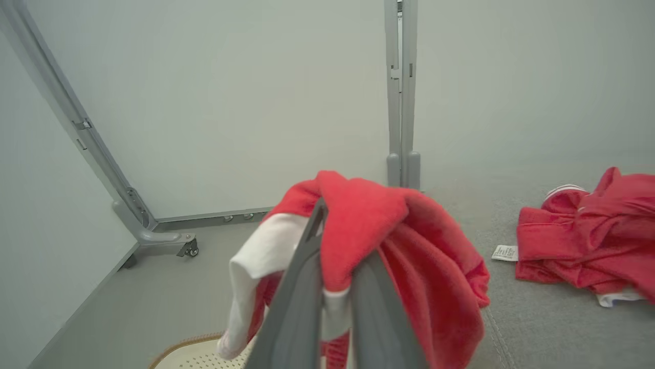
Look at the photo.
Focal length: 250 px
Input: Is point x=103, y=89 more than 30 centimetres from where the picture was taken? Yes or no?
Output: yes
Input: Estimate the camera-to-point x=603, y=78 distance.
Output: around 65.4 centimetres
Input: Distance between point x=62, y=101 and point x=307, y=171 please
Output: around 75.4 centimetres
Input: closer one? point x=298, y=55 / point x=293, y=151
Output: point x=298, y=55
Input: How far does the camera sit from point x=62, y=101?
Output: around 70.0 centimetres
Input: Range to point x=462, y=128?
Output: around 75.5 centimetres
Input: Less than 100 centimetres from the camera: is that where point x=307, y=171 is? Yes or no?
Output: yes
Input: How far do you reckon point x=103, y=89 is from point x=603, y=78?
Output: around 144.7 centimetres
